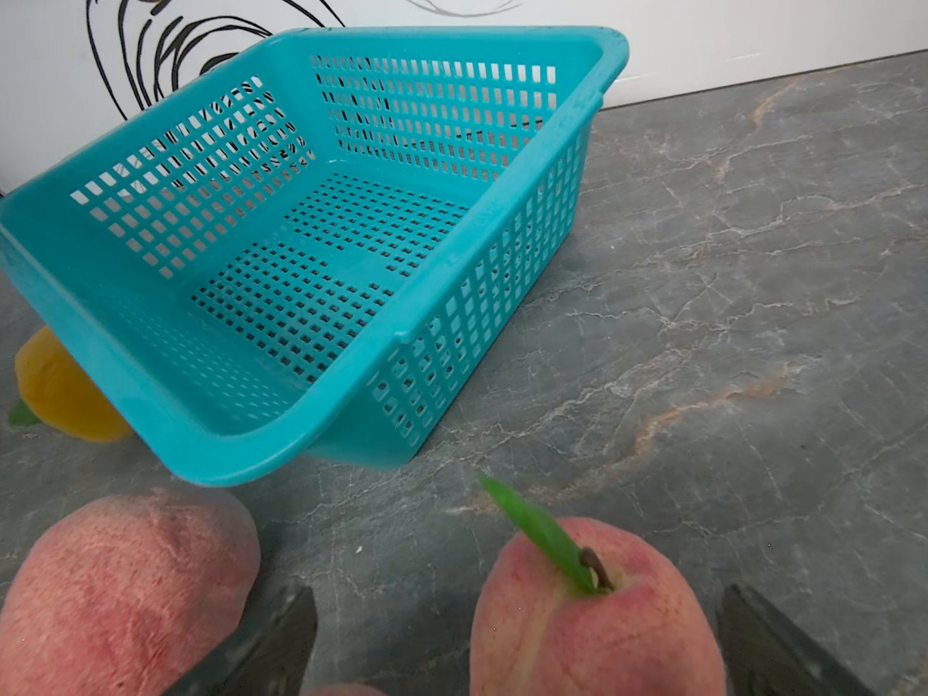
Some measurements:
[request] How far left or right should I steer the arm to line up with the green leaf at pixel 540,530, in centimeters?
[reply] right by 0.6 cm
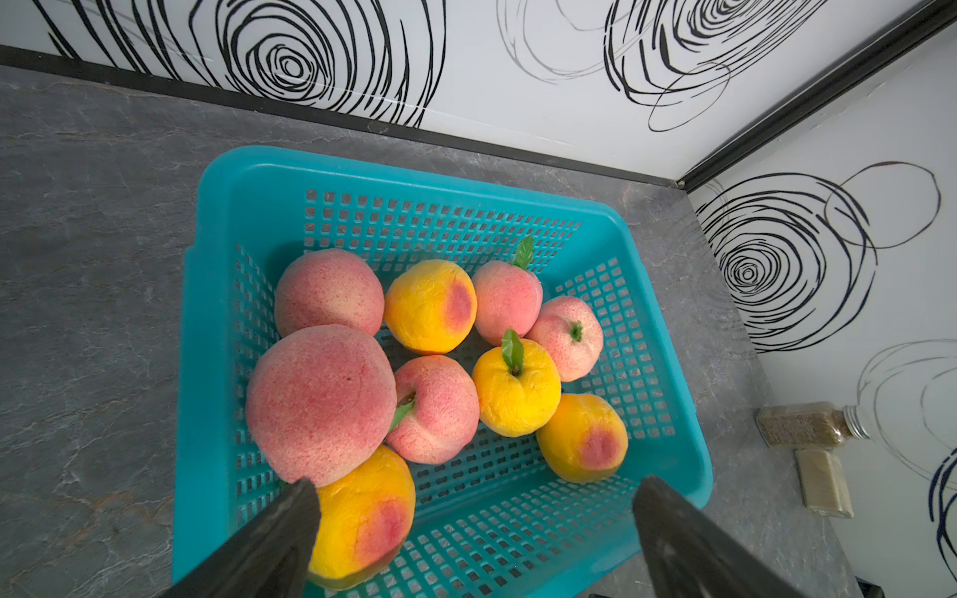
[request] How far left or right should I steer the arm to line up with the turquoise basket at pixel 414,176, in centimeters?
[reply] left by 4.3 cm
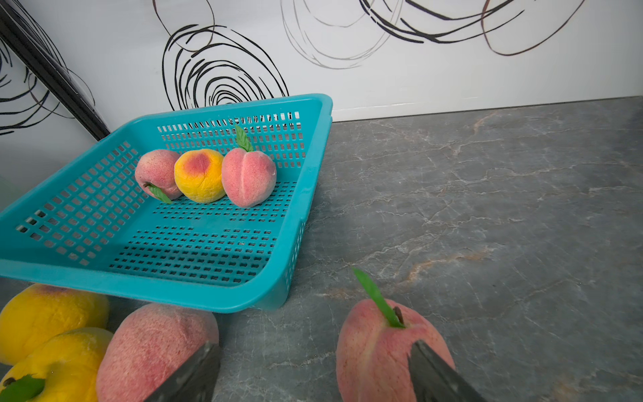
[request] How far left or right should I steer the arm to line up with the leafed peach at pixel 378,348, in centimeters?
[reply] right by 3.7 cm
